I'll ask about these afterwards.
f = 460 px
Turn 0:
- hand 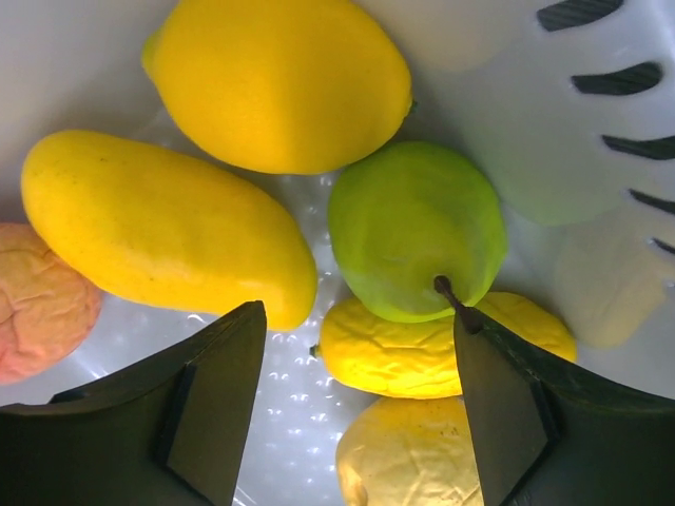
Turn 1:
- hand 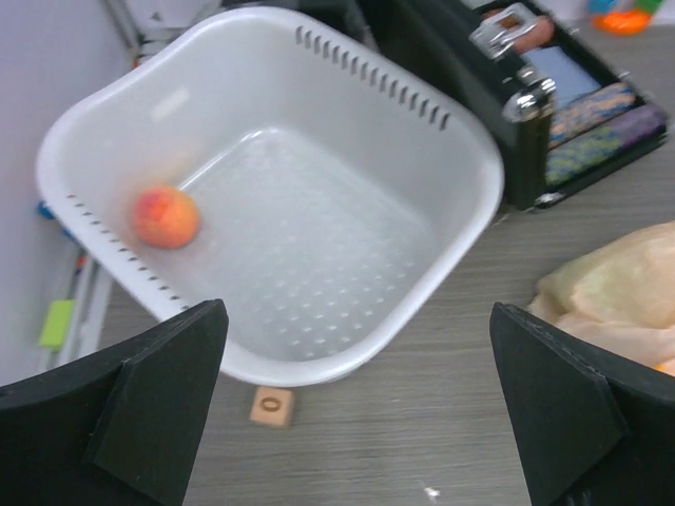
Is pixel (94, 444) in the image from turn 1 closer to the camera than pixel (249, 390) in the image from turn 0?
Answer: yes
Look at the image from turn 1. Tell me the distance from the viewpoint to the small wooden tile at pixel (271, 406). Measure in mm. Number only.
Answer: 399
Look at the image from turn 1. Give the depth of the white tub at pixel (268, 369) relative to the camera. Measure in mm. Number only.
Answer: 297
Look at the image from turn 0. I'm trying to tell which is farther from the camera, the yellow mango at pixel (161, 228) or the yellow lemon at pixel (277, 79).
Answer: yellow mango
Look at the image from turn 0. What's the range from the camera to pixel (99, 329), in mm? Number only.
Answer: 242
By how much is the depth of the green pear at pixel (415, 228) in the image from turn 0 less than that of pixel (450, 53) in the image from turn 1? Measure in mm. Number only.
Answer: 189
